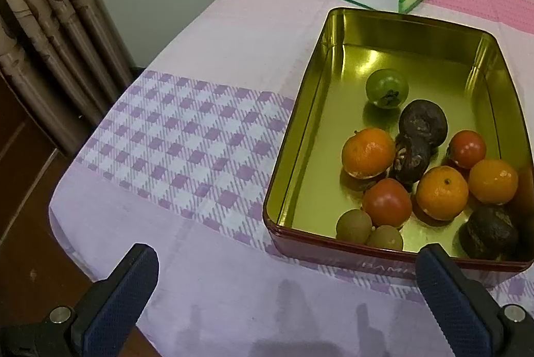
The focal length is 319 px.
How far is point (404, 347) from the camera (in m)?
0.17
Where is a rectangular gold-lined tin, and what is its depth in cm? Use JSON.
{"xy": [320, 94], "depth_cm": 28.9}
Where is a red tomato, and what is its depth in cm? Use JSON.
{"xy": [387, 201], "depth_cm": 19.8}
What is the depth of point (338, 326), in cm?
18.1
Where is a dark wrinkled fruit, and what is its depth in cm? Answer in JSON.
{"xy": [492, 231], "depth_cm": 17.3}
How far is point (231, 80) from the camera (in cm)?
32.2
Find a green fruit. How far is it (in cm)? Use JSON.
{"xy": [387, 87], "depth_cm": 25.2}
